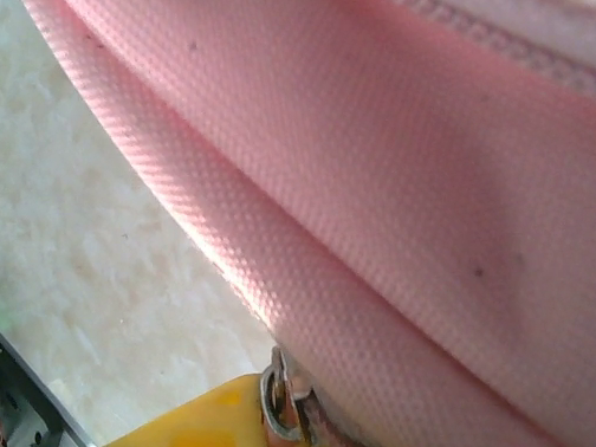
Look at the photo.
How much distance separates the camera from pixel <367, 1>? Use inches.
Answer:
2.8
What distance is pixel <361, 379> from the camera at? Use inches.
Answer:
2.2
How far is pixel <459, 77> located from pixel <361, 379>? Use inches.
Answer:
1.8
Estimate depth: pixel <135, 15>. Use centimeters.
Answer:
6.2
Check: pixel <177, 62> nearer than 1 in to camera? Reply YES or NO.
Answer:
NO
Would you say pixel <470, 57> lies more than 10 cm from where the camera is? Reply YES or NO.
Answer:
NO
